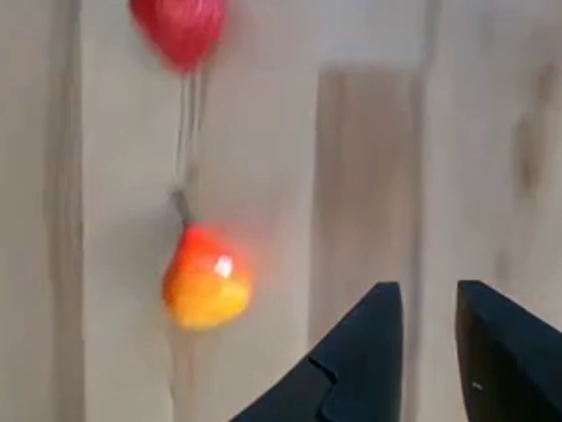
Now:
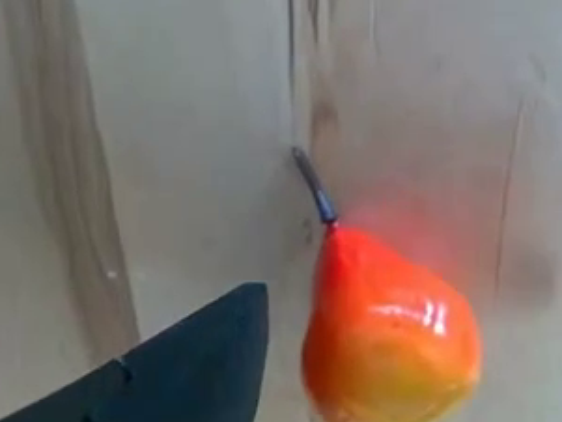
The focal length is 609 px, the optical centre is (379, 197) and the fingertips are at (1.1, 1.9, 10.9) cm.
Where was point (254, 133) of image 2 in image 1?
[159, 179]
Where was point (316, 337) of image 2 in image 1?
[170, 269]
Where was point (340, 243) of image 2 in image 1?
[189, 231]
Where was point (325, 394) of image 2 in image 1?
[169, 298]
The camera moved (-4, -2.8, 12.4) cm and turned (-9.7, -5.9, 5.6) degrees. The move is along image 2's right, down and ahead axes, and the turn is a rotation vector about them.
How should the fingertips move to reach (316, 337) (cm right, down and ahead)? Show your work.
Same point in image 1: (170, 269)
Lens distortion: small
With the camera's turn undone = (170, 269) rotated by (9.7, 5.9, -5.6) degrees = (242, 181)
Parallax in y = 181 - 337 = -156 px
Pixels from centre = 181 - 197 = -16 px
Depth = (focal length · move down - pixels from centre · move ahead) / parallax = (609 · (-2.8) - (-16) · 12.4) / (-156) = (-1705.2 - (-198.4)) / (-156) = -1506.8 / (-156) = 9.7 cm
Right of the camera = (x - centre x) · depth / focal length = (316 - 379) · 9.7 / 609 = -1.0 cm
Down from the camera = (y - centre y) · depth / focal length = (337 - 197) · 9.7 / 609 = 2.2 cm
From the fingertips = (right, down, depth) - fingertips = (-1.0, 2.2, 9.7) - (1.1, 1.9, 10.9) = (-2.1, 0.3, -1.2) cm
Would the fingertips close on that exact spot? maybe
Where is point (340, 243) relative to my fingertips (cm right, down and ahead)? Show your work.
Same point in image 1: (189, 231)
Lens distortion: small
With the camera's turn undone = (189, 231) rotated by (9.7, 5.9, -5.6) degrees = (255, 143)
Parallax in y = 143 - 243 = -100 px
Pixels from centre = 143 - 197 = -54 px
Depth = (focal length · move down - pixels from centre · move ahead) / parallax = (609 · (-2.8) - (-54) · 12.4) / (-100) = (-1705.2 - (-669.6)) / (-100) = -1035.6 / (-100) = 10.4 cm
Right of the camera = (x - centre x) · depth / focal length = (340 - 379) · 10.4 / 609 = -0.7 cm
Down from the camera = (y - centre y) · depth / focal length = (243 - 197) · 10.4 / 609 = 0.8 cm
From the fingertips = (right, down, depth) - fingertips = (-0.7, 0.8, 10.4) - (1.1, 1.9, 10.9) = (-1.8, -1.1, -0.5) cm
Would the fingertips close on that exact spot? maybe
